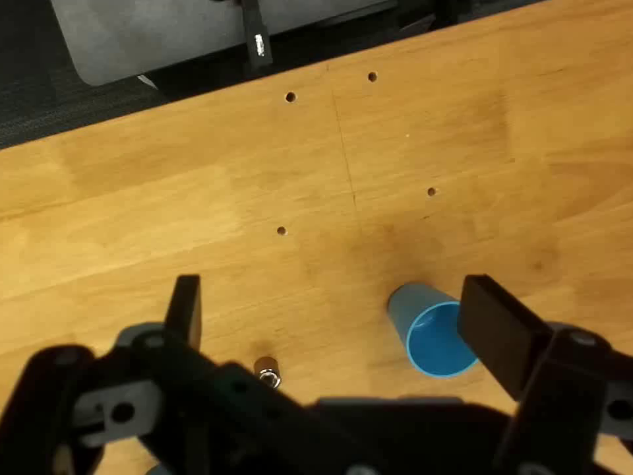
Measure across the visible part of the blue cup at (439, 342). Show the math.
Actual span ≈ 10.0 cm
Edge pixels: (411, 282), (455, 376)
Span in pixels = sqrt((455 - 411)^2 + (376 - 282)^2) = 104 px
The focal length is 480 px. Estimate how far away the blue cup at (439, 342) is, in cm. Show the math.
Distance = focal length * actual span / span in pixels = 480 * 10.0 / 104 = 46.2 cm
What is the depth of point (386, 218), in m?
0.504
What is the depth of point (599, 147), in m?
0.495
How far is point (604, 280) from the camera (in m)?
0.534
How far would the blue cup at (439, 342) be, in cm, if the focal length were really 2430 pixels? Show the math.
Distance = focal length * actual span / span in pixels = 2430 * 10.0 / 104 = 233.7 cm
